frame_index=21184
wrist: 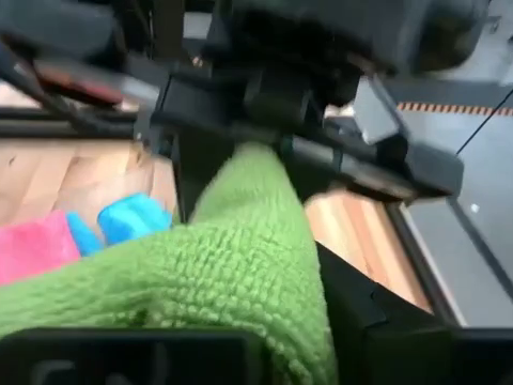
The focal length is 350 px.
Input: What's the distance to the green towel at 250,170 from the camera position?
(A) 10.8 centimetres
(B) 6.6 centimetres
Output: A
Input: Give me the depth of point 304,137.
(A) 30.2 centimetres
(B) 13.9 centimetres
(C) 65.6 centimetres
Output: B
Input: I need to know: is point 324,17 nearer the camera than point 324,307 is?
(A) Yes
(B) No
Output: B
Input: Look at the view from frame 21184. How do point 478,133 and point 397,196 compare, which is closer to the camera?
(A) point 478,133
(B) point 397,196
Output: B
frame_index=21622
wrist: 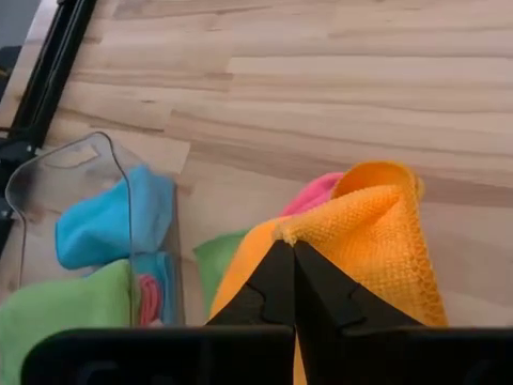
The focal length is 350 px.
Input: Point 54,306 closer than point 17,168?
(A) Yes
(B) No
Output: A
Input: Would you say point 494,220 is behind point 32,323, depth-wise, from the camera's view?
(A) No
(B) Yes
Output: A
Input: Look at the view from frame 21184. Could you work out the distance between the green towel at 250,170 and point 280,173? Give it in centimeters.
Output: 1.1 centimetres
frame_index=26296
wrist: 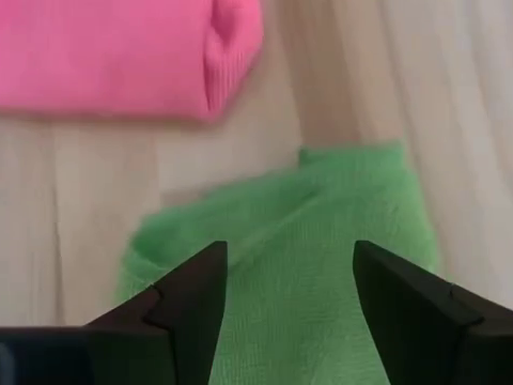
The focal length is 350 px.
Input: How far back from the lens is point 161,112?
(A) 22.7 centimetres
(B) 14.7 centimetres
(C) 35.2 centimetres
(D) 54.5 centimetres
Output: B
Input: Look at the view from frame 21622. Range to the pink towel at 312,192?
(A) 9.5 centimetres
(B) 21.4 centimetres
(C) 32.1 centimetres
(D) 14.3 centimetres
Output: C
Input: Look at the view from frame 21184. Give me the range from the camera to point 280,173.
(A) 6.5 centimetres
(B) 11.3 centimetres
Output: B
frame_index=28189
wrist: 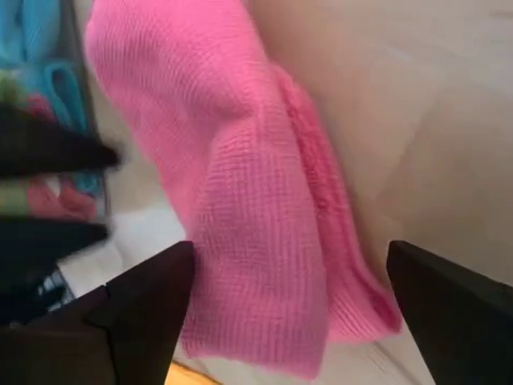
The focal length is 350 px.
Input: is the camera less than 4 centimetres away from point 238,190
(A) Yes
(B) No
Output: B
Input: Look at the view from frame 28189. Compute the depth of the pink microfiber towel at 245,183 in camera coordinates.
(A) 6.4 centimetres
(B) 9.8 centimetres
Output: B
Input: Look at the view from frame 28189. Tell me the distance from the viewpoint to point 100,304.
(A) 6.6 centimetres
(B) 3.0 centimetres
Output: A
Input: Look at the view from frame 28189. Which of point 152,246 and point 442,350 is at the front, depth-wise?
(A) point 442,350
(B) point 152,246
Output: A
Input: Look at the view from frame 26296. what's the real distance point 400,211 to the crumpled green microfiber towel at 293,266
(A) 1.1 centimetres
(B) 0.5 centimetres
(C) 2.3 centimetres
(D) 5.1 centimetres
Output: D
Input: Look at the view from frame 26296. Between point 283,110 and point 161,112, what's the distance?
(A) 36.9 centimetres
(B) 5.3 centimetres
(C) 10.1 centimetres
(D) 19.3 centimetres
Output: B
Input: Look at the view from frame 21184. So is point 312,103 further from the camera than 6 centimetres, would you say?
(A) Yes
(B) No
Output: A
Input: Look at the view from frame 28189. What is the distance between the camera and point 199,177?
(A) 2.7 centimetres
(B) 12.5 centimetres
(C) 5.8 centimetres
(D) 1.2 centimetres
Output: B
